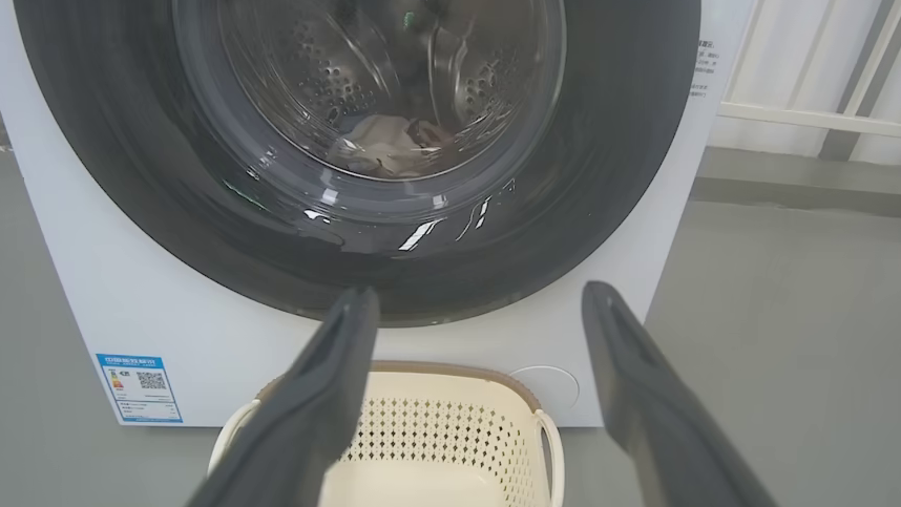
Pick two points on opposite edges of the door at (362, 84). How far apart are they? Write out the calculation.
Real span ~ 42.9 cm
Endpoints: (40, 84), (689, 84)
Apparent span = 689 - 40 = 649 px
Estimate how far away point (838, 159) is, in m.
1.555
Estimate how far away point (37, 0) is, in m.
0.285
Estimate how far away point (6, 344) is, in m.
0.639
